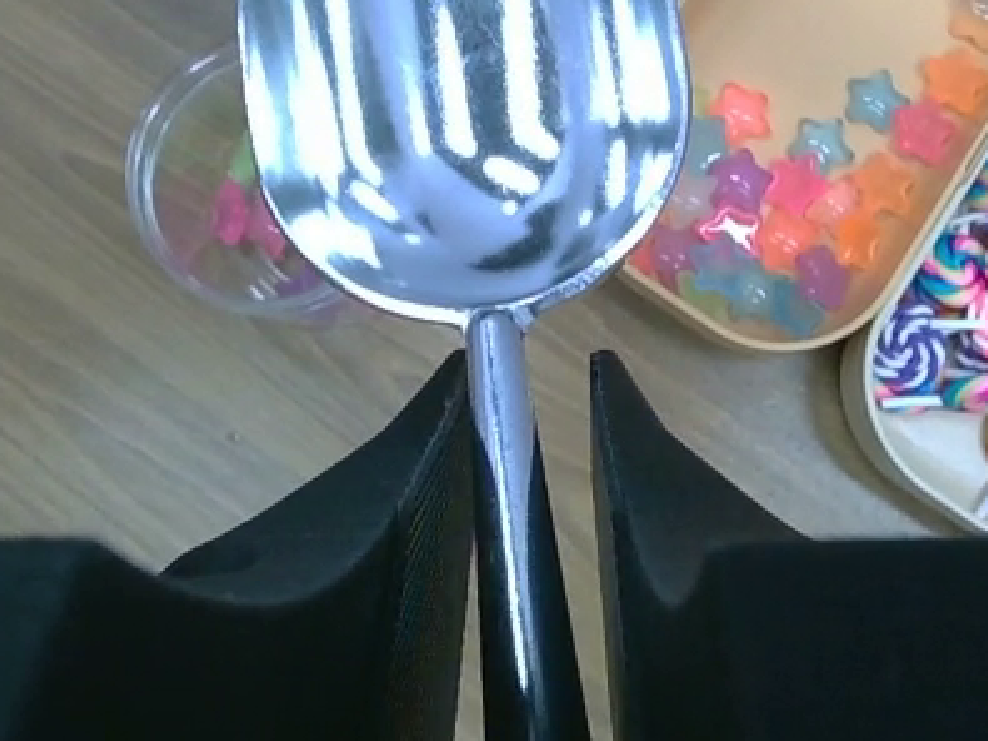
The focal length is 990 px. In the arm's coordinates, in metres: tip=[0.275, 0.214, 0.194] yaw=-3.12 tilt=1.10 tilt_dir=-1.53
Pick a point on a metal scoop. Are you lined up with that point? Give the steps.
Metal scoop: at (468, 66)
Going straight down, the gripper lands at: (532, 375)
Gap right in the picture ≈ -0.009 m
Gap up in the picture ≈ 0.046 m
Picture right, in the arm's axes = (cos(yaw), sin(yaw)) = (cos(-3.12), sin(-3.12)) = (-1.000, -0.022)
Picture up, in the arm's axes = (-sin(yaw), cos(yaw)) = (0.022, -1.000)
Move = gap right × picture right + gap up × picture up = -0.009 × (-1.000, -0.022) + 0.046 × (0.022, -1.000) = (0.010, -0.046) m
Goal = tip + move = (0.275, 0.214) + (0.010, -0.046) = (0.285, 0.168) m
Length of the move = √(0.010² + (-0.046)²) = 0.047 m
Lined up (within 0.02 m)? 0.047 ≥ 0.02, so no
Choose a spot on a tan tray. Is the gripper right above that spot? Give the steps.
Tan tray: at (791, 16)
Going straight down, the gripper lands at: (532, 375)
Gap right in the picture ≈ 0.078 m
Gap up in the picture ≈ 0.139 m
Picture right, in the arm's axes = (cos(yaw), sin(yaw)) = (cos(-3.12), sin(-3.12)) = (-1.000, -0.022)
Picture up, in the arm's axes = (-sin(yaw), cos(yaw)) = (0.022, -1.000)
Move = gap right × picture right + gap up × picture up = 0.078 × (-1.000, -0.022) + 0.139 × (0.022, -1.000) = (-0.075, -0.141) m
Goal = tip + move = (0.275, 0.214) + (-0.075, -0.141) = (0.200, 0.073) m
Length of the move = √((-0.075)² + (-0.141)²) = 0.160 m
Lined up (within 0.02 m)? 0.160 ≥ 0.02, so no
